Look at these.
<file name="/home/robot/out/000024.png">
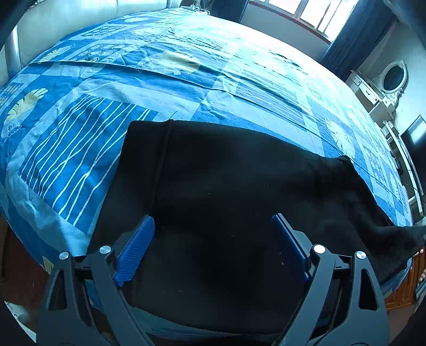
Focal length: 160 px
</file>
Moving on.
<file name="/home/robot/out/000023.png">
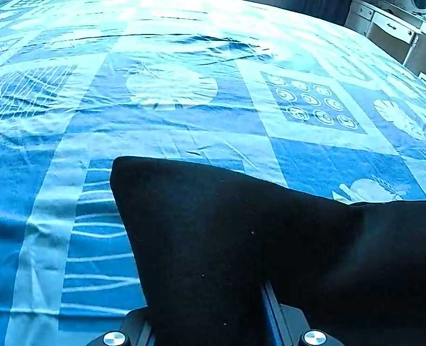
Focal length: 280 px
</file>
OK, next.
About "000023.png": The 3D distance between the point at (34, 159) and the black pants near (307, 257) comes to 253 millimetres.
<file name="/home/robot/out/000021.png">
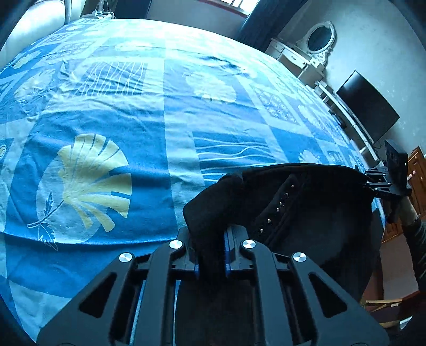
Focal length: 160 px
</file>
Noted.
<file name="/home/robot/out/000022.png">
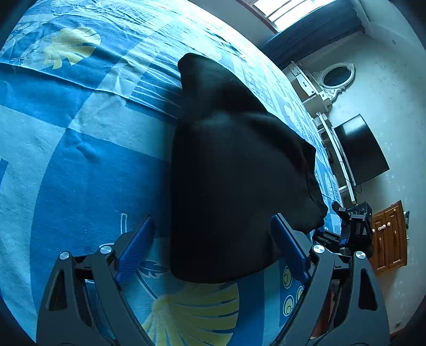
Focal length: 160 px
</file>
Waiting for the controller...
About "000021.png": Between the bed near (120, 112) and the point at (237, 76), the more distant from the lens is the point at (237, 76).
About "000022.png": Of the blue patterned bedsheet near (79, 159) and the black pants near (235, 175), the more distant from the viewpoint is the black pants.
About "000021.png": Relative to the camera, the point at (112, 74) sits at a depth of 251 millimetres.
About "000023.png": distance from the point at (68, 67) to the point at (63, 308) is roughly 386 millimetres
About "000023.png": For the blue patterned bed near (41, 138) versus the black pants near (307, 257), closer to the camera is the black pants.
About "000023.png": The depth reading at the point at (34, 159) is 238 millimetres.
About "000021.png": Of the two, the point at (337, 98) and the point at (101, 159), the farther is the point at (337, 98).
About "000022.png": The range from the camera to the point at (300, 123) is 633 millimetres.
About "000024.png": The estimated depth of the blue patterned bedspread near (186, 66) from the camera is 274 millimetres.
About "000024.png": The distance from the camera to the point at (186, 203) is 123 millimetres.
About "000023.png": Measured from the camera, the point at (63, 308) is 146 millimetres away.
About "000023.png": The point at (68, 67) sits 396 millimetres from the camera.
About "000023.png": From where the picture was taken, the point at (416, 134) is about 448 millimetres away.
